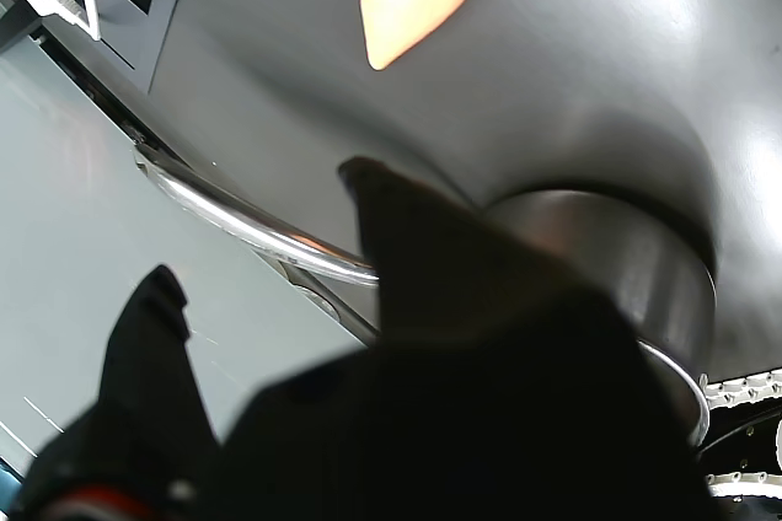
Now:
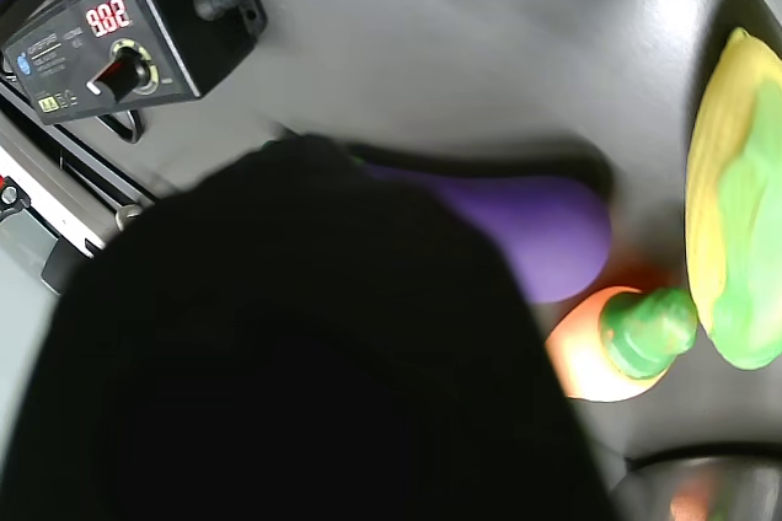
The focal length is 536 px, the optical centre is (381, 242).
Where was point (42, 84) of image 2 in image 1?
out of view
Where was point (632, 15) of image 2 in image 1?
out of view
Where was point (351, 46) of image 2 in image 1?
out of view
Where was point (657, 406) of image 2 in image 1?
[496, 104]
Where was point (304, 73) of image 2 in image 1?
out of view
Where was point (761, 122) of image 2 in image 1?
out of view
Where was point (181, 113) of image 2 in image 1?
out of view
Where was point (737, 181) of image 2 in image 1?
out of view
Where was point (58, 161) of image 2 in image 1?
out of view
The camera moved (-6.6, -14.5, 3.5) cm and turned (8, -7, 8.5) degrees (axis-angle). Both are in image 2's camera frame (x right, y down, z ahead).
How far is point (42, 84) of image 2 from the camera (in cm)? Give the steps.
Same point in image 1: out of view, so can't triangulate
Depth by eye ≈ 20.7 cm
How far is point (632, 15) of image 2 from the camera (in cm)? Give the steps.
Same point in image 1: out of view, so can't triangulate
Depth by eye ≈ 12.3 cm
